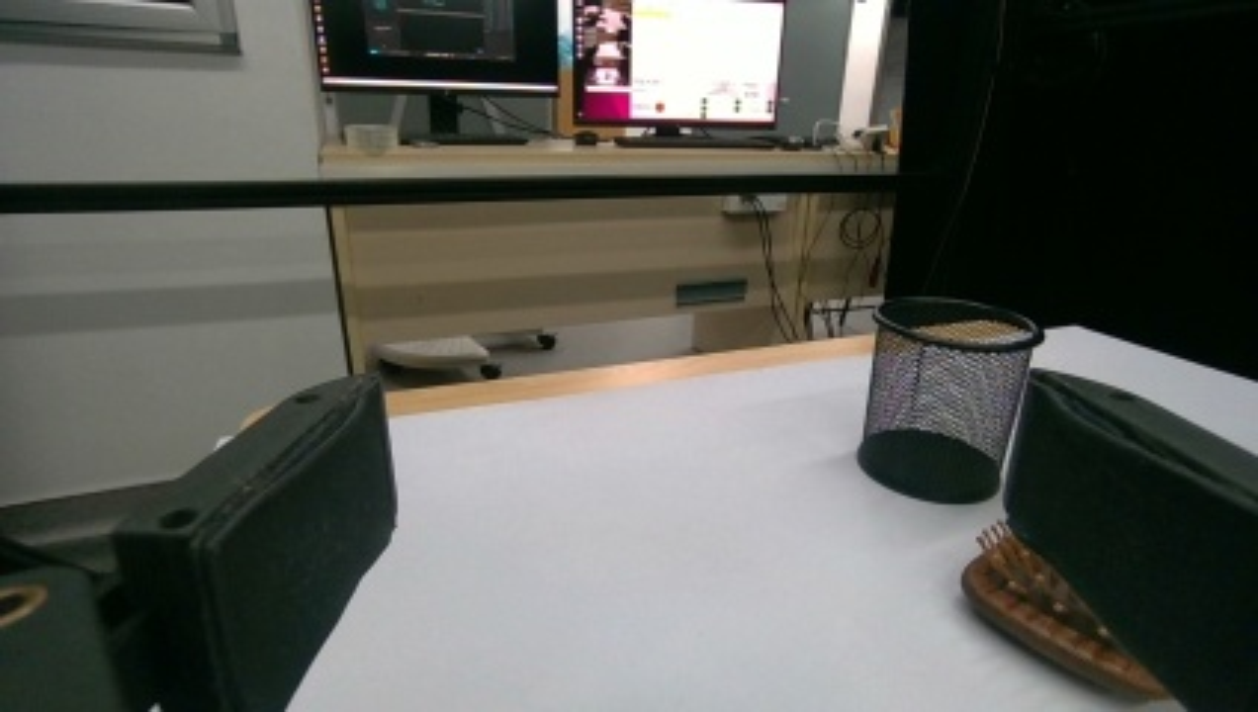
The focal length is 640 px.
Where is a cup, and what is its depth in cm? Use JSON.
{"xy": [953, 345], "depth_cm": 33.2}
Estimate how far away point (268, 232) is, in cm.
127.4
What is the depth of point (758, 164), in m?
1.605
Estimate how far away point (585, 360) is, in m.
2.277
